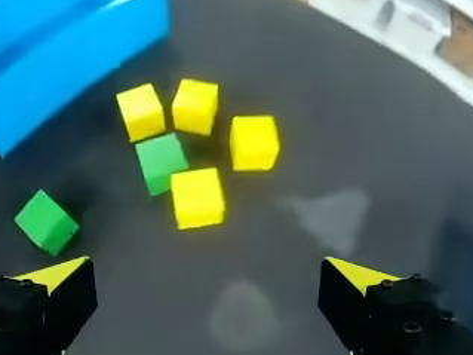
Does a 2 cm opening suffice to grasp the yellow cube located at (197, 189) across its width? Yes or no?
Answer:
no
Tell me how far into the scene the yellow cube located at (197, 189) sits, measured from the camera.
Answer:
about 19.6 cm
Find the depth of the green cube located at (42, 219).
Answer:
about 17.8 cm
